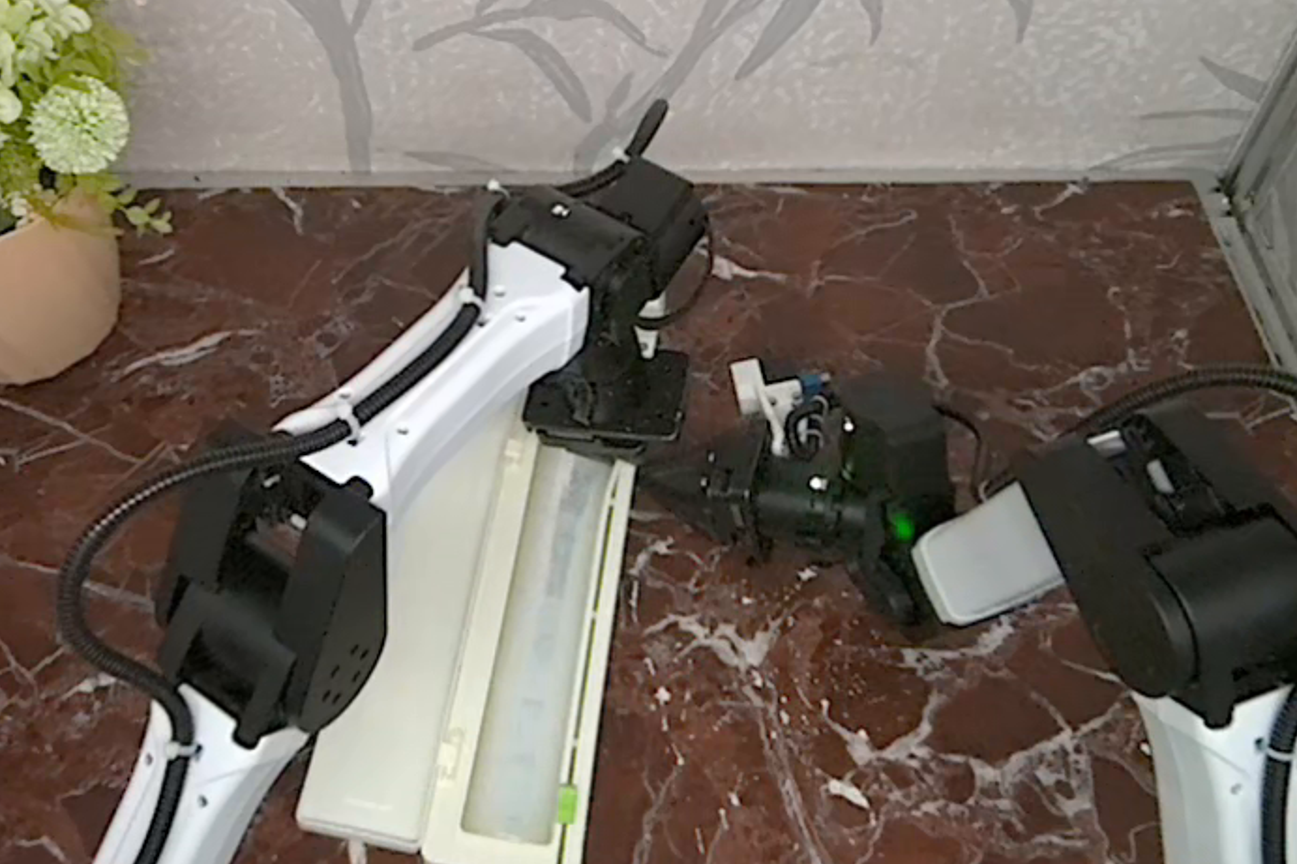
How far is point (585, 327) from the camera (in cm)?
72.4
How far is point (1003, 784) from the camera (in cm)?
89.1
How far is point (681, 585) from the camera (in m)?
0.982
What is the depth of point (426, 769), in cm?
81.8
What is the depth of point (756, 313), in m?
1.143
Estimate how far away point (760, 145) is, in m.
1.246
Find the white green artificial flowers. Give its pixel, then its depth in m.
(44, 62), 0.887 m
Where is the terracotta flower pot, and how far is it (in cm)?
(47, 289), 97.1 cm
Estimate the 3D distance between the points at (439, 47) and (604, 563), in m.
0.484
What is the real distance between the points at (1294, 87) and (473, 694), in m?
0.860
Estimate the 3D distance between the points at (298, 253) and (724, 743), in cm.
54.7
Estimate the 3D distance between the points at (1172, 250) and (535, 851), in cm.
76.9
